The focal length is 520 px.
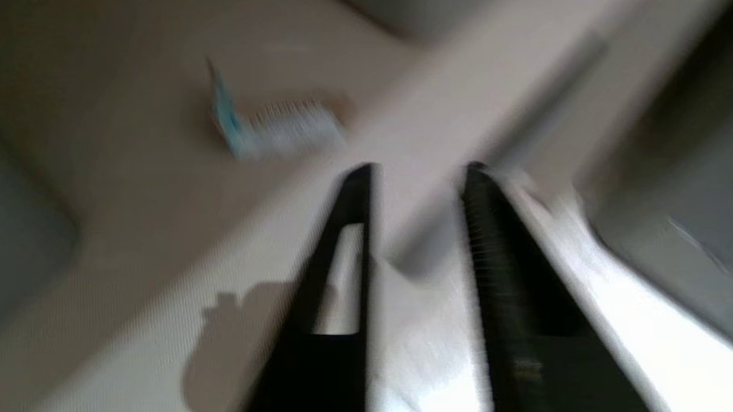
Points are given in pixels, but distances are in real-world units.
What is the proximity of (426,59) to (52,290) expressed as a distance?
28.9 cm

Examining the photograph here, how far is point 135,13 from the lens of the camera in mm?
399

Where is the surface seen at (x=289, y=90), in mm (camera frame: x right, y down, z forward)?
(-55, -83, 370)

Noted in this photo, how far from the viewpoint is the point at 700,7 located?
47.8 cm

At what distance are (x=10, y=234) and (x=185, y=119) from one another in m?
0.14

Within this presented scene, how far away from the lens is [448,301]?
30.23 inches

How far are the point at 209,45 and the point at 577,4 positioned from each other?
0.30 metres

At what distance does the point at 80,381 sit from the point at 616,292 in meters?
0.72

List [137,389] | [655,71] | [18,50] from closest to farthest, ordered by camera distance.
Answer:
[137,389] < [18,50] < [655,71]

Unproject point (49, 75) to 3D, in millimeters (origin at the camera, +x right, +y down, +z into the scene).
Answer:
(-225, -93, 366)

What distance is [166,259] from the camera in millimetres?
307

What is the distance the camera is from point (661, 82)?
592 mm

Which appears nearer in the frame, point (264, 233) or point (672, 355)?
point (264, 233)

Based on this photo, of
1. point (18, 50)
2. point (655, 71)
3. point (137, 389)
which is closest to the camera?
point (137, 389)

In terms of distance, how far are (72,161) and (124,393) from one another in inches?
6.16

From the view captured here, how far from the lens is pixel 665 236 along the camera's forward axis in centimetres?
66.8

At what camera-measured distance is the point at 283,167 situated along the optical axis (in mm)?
339

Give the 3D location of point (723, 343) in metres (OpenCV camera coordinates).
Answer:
(0.513, 0.198, 0.729)

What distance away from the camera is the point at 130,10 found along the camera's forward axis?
1.313ft

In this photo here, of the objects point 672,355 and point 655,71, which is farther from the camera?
point 672,355

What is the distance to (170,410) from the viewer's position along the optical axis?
270 millimetres

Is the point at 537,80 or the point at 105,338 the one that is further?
the point at 537,80

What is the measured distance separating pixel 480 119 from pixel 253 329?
0.21 meters
